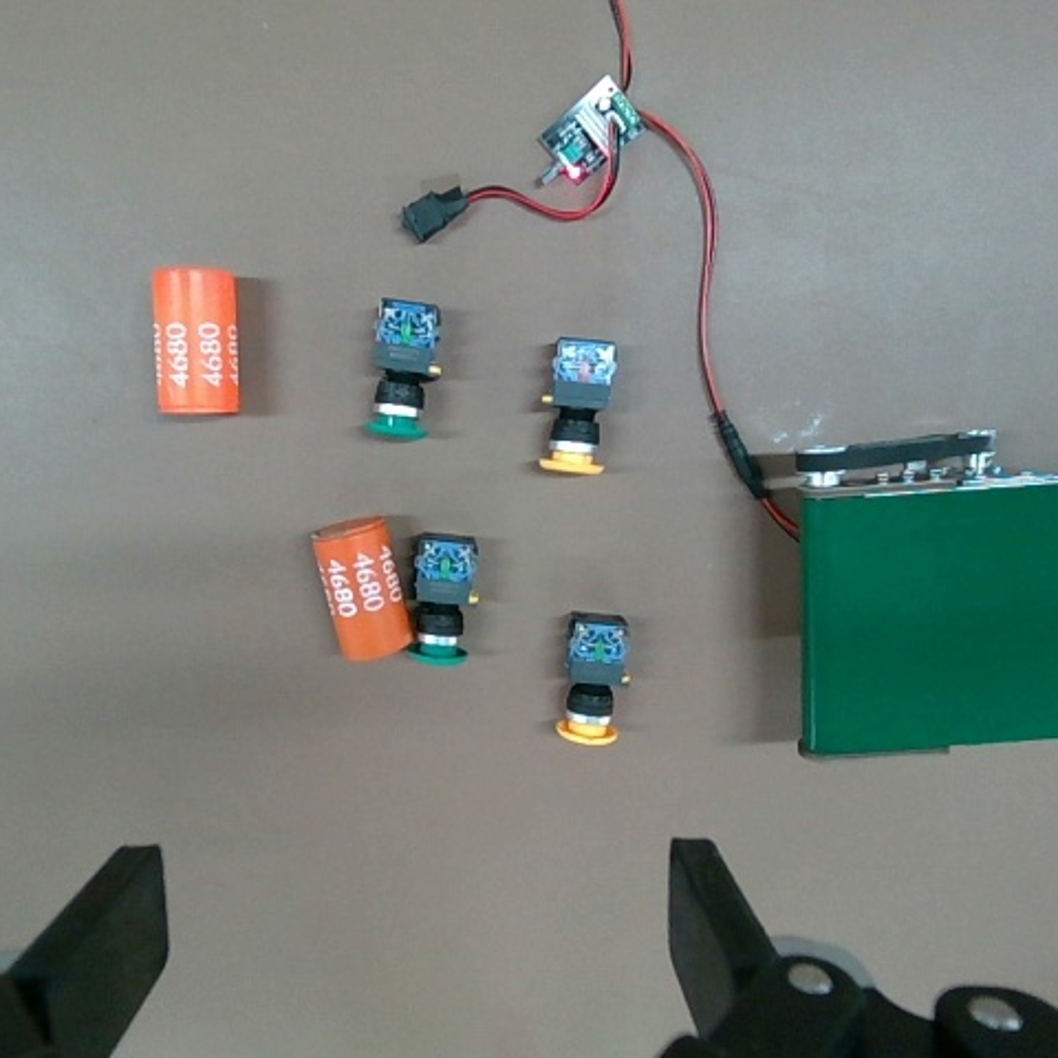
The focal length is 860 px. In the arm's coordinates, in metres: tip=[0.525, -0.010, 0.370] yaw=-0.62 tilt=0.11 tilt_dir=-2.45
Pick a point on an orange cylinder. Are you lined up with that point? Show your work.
Orange cylinder: at (192, 298)
Where the gripper would land: (478, 517)
Offset right in the picture ≈ -0.156 m
Offset up in the picture ≈ 0.133 m
Picture right, in the arm's axes = (cos(yaw), sin(yaw)) = (cos(-0.62), sin(-0.62)) = (0.814, -0.581)
Picture up, in the arm's axes = (-sin(yaw), cos(yaw)) = (0.581, 0.814)
Move = offset right * picture right + offset up * picture up = -0.156 * (0.814, -0.581) + 0.133 * (0.581, 0.814) = (-0.050, 0.199) m
New position = tip + move = (0.525, -0.010) + (-0.050, 0.199) = (0.475, 0.189) m
Distance to move = sqrt((-0.050)^2 + 0.199^2) = 0.205 m
Lined up (within 0.02 m)? 0.205 >= 0.02, so no
